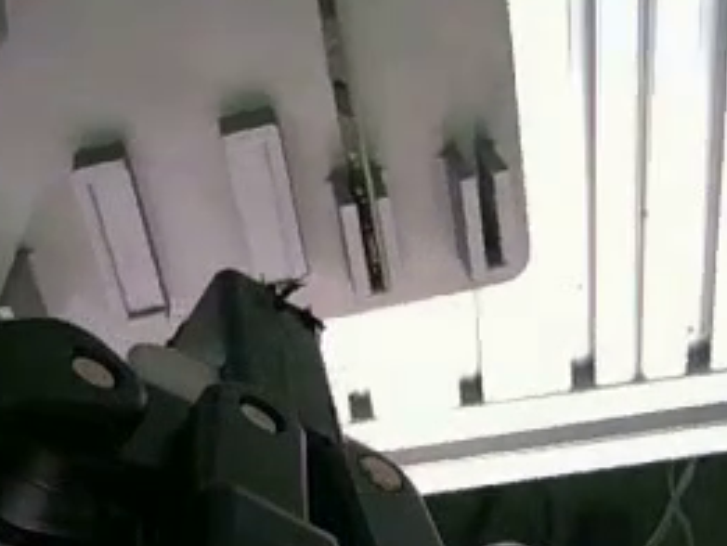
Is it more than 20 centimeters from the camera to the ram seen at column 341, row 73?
yes
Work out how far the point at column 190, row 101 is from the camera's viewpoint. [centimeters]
34.2 centimeters
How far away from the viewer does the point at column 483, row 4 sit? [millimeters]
344 millimeters
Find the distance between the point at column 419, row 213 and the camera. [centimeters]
36.7 centimeters
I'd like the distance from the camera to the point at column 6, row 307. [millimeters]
321 millimeters
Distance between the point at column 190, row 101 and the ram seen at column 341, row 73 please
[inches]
1.8 inches
